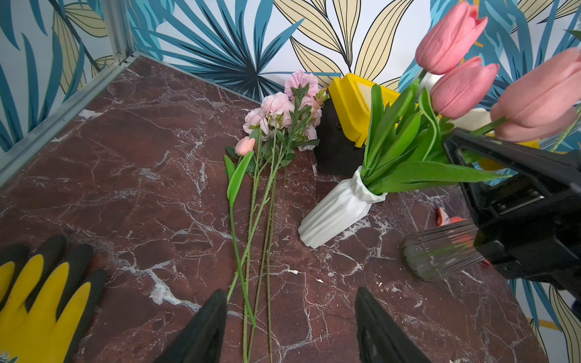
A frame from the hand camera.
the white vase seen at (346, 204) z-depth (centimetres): 29.5
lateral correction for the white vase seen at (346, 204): right
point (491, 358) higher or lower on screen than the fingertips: lower
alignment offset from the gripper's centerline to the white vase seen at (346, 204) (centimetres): right by 8.1, down by 7.5
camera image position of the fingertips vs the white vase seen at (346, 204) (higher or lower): lower
